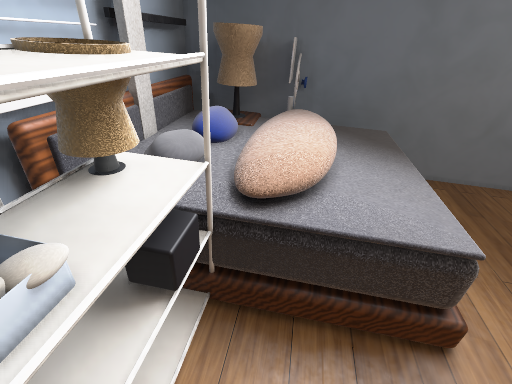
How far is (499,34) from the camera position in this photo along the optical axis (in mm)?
2113

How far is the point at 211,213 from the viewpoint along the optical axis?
3.717 feet

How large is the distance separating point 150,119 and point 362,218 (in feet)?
5.160

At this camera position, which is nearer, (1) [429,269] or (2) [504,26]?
(1) [429,269]

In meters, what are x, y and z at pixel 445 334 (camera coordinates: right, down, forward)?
(0.846, 0.636, 1.171)

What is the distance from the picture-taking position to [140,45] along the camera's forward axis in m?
1.666

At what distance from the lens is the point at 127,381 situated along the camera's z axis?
659mm

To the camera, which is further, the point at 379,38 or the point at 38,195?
the point at 379,38

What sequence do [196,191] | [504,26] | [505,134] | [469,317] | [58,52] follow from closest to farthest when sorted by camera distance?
[58,52] → [196,191] → [469,317] → [504,26] → [505,134]

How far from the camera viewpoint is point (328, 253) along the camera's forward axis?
3.681ft

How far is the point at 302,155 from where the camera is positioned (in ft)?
4.480

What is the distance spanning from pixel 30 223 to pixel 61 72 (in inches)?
19.23

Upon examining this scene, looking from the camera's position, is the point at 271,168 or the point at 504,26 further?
the point at 504,26

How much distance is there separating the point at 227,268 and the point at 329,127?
1152mm

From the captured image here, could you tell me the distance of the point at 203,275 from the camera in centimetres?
130.7

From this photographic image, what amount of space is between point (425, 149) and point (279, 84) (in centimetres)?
161.5

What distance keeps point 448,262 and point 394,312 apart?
0.329 metres

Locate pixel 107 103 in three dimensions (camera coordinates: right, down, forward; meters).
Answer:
(-0.436, -0.260, 0.770)

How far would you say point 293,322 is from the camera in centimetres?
130.6

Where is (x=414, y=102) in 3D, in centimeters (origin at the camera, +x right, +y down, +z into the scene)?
(149.0, -84.2, 246.5)

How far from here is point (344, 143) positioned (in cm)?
205.1

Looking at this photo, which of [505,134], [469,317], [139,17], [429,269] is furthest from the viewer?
[505,134]

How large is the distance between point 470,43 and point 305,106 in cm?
141.4
